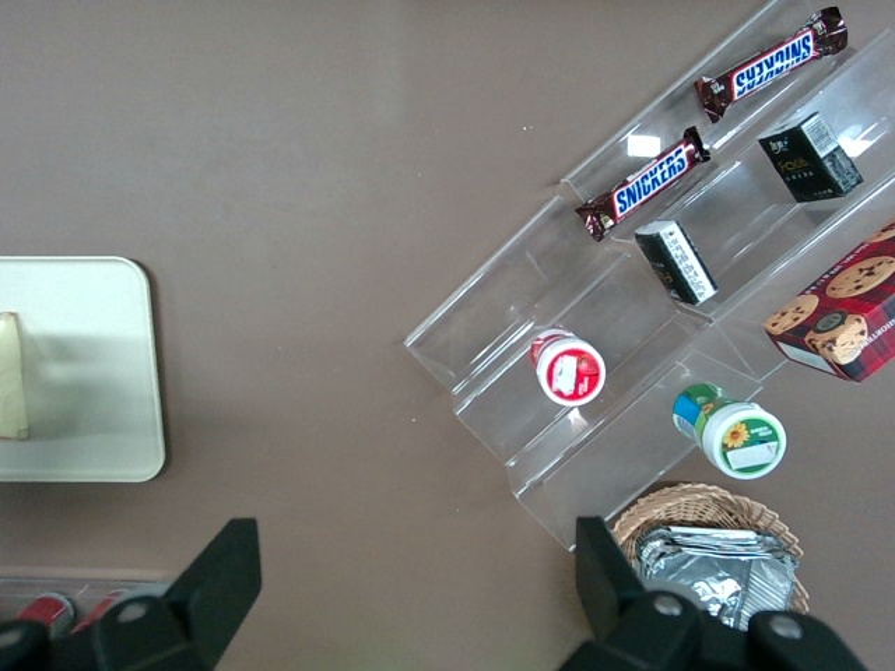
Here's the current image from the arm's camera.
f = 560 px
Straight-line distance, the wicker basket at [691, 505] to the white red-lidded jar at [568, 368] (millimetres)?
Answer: Estimated: 318 mm.
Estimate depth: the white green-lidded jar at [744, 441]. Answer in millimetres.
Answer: It's about 376 mm away.
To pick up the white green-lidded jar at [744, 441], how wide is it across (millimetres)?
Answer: Somewhere near 47 mm.
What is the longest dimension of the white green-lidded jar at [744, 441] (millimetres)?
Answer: Looks like 80 mm.
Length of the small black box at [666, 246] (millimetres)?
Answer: It's 73 mm long.
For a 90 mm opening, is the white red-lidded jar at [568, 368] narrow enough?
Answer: Yes
